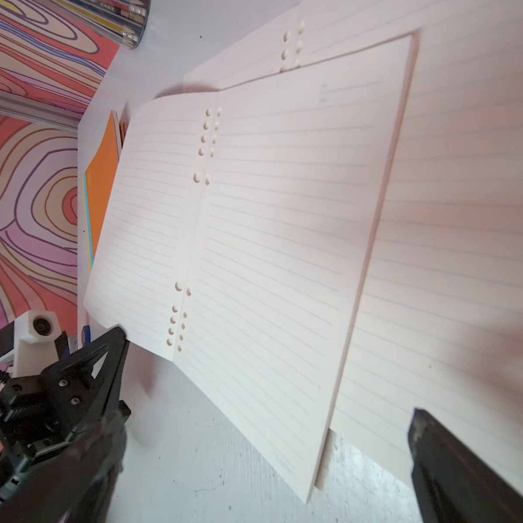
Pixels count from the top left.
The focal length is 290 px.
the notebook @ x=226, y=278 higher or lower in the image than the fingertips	higher
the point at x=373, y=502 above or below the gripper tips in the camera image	below
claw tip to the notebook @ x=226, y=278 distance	13.4 centimetres
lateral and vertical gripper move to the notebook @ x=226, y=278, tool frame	left 3.5 centimetres / down 2.1 centimetres
